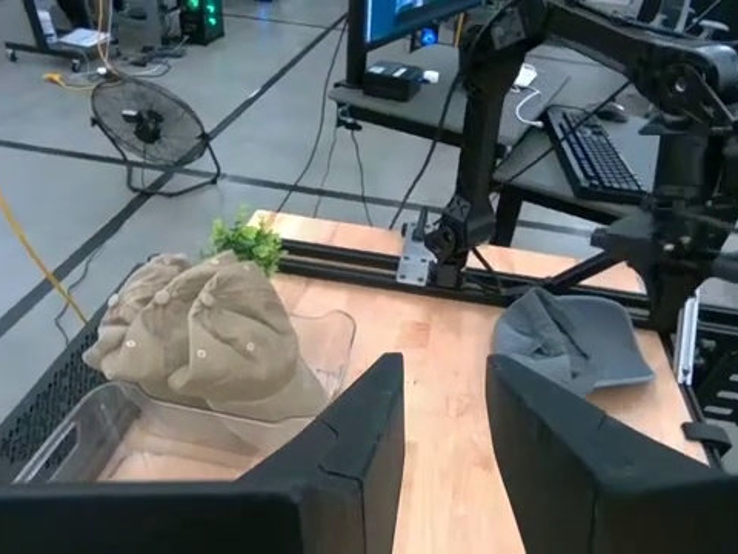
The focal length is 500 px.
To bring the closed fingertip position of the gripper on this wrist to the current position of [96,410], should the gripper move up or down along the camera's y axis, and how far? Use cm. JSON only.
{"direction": "down", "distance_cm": 12.1}

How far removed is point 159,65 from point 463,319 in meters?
4.506

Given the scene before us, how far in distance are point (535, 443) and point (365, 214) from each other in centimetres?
262.3

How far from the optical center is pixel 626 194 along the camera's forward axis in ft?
3.282

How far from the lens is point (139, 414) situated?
0.608 meters

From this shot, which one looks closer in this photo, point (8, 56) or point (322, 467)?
point (322, 467)

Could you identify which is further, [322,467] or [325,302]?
[325,302]

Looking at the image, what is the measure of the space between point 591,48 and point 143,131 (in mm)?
2527

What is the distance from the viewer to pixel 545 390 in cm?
8.2

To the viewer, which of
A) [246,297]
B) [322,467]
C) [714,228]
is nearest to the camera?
[322,467]

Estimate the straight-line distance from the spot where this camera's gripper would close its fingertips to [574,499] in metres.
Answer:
0.049

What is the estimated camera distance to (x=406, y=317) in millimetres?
799

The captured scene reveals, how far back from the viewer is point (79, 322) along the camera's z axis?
1929 millimetres

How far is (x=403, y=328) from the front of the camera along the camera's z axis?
77.9cm

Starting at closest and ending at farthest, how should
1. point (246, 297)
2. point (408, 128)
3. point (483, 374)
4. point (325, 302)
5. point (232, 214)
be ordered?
point (246, 297)
point (483, 374)
point (325, 302)
point (408, 128)
point (232, 214)

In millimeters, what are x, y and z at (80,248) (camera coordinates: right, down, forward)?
(-1295, -127, 2293)

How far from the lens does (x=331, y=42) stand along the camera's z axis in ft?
17.170

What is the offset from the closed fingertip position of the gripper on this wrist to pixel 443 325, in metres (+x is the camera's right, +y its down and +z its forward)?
(0.104, 0.057, 0.683)

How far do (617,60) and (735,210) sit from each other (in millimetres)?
187

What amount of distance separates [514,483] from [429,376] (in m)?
0.630

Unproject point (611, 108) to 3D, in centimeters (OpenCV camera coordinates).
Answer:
(70.4, -48.9, 141.1)

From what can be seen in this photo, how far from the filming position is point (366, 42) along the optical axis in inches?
42.61

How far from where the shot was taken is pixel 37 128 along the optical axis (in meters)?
3.238

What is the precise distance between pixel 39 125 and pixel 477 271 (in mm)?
3436

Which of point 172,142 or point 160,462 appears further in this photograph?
point 172,142

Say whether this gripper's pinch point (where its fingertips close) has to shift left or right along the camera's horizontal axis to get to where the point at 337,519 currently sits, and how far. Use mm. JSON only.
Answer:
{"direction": "left", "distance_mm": 18}

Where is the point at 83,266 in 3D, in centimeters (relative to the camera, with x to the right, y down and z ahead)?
(-122.3, -4.2, 218.7)
